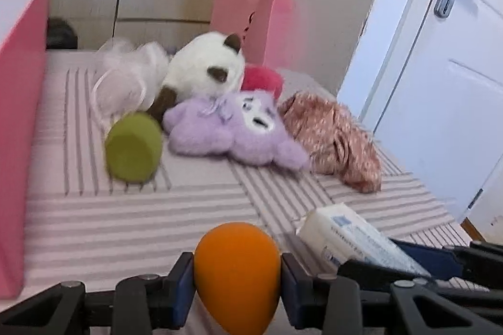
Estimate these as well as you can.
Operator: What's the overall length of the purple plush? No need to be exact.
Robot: about 100 mm
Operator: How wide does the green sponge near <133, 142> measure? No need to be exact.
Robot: about 38 mm
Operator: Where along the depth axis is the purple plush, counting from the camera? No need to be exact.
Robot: about 277 mm
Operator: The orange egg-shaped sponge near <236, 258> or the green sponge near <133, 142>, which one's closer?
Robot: the orange egg-shaped sponge
